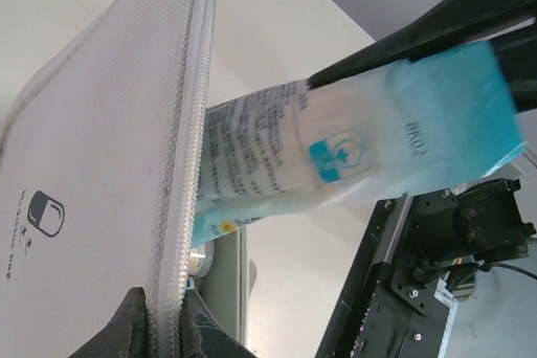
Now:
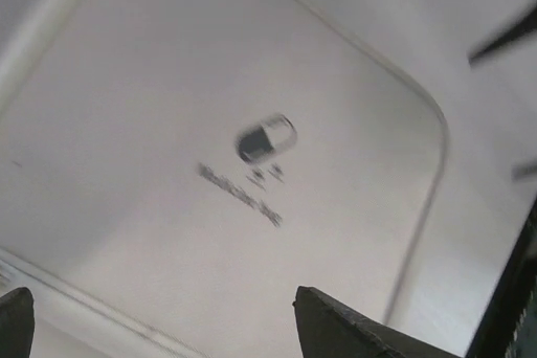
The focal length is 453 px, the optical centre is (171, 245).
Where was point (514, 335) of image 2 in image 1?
[361, 329]
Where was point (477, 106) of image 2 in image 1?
hidden
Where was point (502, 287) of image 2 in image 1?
[348, 290]
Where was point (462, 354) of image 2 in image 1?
[315, 348]
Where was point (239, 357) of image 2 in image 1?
out of view
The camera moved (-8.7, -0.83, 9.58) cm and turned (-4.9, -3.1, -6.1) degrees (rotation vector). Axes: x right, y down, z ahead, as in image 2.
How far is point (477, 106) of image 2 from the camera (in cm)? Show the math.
Match in image 1: hidden, so can't triangulate
Estimated depth ≈ 45.5 cm
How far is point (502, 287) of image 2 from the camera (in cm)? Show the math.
Match in image 1: (348, 290)
Lens distortion: too large to triangulate
Estimated depth ≈ 43.8 cm
